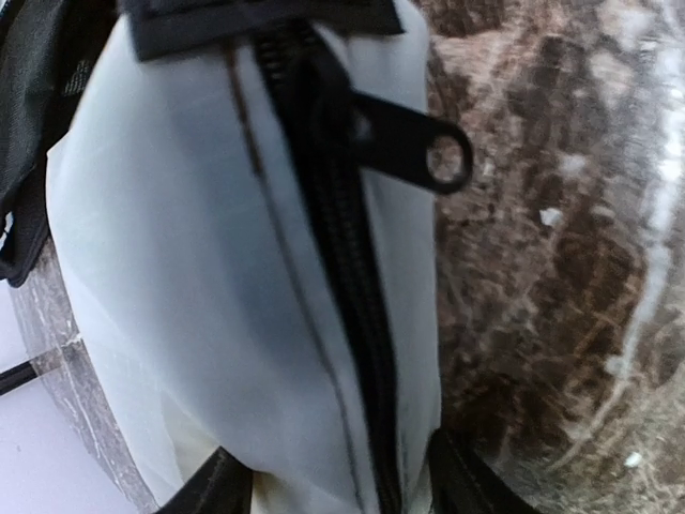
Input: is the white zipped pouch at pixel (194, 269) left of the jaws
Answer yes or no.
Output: yes
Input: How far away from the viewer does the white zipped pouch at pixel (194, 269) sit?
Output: approx. 0.073 m
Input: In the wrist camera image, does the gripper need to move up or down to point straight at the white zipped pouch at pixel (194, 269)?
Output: up
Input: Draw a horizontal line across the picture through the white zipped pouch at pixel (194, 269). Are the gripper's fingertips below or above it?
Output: below
